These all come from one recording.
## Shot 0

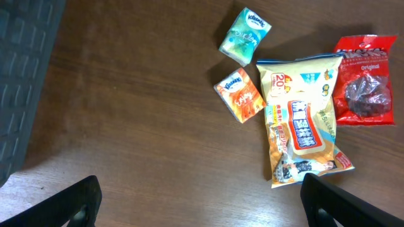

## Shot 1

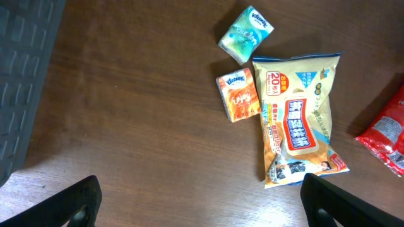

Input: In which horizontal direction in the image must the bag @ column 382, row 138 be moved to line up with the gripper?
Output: left
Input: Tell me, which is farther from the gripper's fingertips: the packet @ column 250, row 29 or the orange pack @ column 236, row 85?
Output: packet
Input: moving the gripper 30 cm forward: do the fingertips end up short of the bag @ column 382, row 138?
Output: no
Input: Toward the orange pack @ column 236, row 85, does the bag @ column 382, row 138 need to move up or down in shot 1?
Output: up
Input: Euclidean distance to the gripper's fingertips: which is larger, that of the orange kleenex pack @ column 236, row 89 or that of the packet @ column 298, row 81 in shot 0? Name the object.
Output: packet
